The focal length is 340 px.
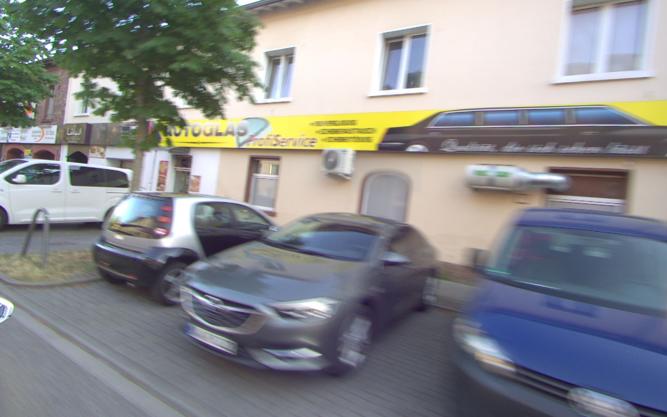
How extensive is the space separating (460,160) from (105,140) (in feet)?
53.9

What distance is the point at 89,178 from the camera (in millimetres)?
10050

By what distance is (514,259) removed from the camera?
169 inches

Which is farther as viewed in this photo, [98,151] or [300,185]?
[98,151]

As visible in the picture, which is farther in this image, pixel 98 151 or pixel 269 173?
pixel 98 151

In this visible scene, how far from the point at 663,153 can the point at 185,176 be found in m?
15.3

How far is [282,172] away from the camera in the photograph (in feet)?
36.2

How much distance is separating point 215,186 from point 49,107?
53.4 feet

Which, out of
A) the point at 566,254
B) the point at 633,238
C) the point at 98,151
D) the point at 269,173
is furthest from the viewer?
the point at 98,151

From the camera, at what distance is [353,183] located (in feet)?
31.8

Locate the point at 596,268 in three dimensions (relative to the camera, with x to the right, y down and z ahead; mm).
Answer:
(3228, 605, 4227)

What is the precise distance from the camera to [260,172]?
1184cm

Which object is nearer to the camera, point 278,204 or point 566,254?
point 566,254

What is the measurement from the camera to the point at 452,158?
8.34 metres

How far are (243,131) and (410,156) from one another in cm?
601

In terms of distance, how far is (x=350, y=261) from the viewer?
3.63 meters

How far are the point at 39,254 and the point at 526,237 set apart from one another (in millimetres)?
8031

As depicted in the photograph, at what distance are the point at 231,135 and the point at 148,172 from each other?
5229 mm

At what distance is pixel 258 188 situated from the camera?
11894mm

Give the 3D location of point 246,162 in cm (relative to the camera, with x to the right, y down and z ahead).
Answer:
(-310, -187, 1193)

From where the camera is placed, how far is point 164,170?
14.2 m

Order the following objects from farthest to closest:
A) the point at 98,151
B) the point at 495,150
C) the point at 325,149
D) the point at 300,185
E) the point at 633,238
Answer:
the point at 98,151 > the point at 300,185 > the point at 325,149 > the point at 495,150 > the point at 633,238

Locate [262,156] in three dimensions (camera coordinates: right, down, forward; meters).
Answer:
(-2.44, -2.00, 11.53)
